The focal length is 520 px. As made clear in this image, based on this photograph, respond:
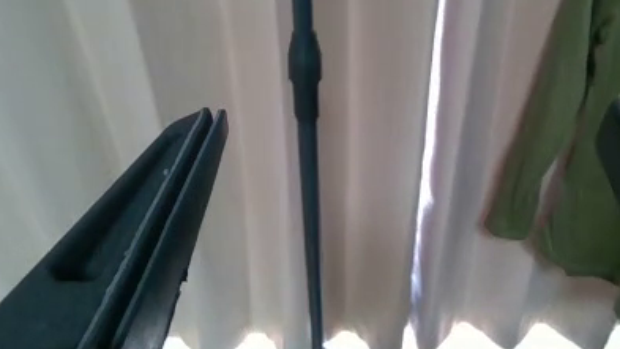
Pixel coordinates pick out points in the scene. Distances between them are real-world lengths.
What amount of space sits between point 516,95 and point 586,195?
17.2cm

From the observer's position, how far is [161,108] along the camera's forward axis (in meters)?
0.740

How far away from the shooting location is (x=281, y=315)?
1071 mm

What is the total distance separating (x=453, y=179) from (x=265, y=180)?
0.296 meters

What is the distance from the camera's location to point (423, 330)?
1059mm

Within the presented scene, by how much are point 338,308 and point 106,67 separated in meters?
0.651

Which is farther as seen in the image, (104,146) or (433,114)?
(104,146)

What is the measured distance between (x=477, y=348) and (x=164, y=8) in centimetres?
91.4

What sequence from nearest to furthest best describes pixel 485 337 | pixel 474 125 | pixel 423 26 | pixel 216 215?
pixel 423 26, pixel 474 125, pixel 216 215, pixel 485 337

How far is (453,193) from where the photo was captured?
82.8cm

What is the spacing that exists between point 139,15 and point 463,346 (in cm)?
90.9

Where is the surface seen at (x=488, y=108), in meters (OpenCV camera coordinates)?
(0.265, -0.099, 0.747)

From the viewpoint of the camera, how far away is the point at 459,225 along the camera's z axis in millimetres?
886

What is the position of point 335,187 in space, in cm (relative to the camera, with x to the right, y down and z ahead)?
(4.4, 2.0, 88.8)

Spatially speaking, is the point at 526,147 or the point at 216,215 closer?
the point at 526,147

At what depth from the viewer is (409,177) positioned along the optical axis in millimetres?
809

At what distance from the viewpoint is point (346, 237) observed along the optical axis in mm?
972

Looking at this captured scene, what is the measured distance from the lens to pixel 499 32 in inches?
26.69

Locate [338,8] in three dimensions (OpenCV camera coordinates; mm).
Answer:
(38, -223, 687)

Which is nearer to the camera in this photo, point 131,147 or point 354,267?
point 131,147

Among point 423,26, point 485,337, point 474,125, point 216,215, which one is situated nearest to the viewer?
point 423,26

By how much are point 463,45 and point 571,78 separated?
0.486 ft

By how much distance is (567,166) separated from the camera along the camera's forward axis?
711mm
